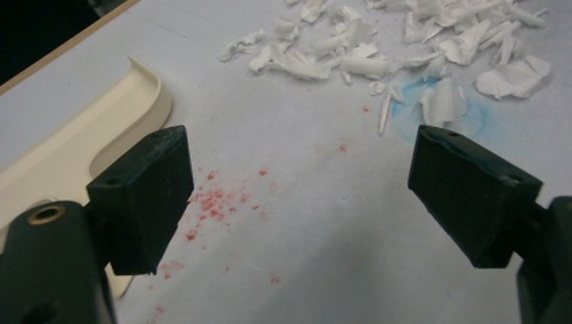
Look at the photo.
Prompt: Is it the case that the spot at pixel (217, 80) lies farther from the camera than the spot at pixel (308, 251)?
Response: yes

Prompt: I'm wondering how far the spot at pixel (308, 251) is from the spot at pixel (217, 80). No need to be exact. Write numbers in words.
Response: fifteen centimetres

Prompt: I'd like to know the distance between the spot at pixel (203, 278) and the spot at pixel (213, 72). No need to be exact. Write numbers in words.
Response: sixteen centimetres

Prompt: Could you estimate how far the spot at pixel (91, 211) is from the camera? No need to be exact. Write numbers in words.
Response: seven centimetres

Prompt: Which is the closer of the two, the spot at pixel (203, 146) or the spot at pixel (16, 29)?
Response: the spot at pixel (203, 146)

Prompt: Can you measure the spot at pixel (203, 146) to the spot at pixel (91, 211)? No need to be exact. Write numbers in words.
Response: twelve centimetres

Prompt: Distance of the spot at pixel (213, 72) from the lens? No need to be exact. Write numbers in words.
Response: twenty-three centimetres

